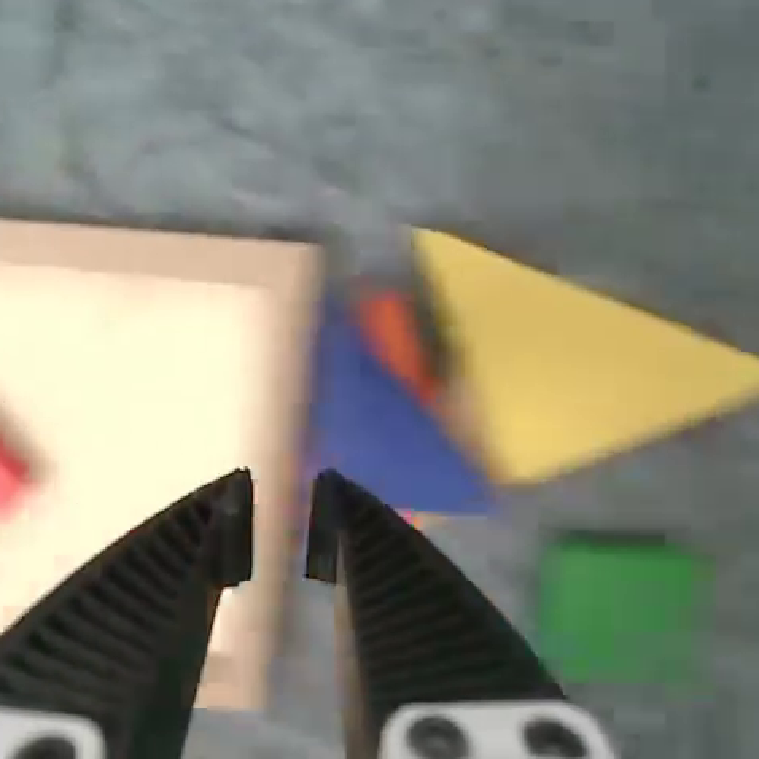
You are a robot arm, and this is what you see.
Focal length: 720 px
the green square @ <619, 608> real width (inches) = 2
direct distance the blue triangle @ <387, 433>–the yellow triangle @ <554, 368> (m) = 0.04
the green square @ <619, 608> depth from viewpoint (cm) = 19
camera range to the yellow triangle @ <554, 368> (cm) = 18
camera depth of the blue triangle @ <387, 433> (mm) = 181
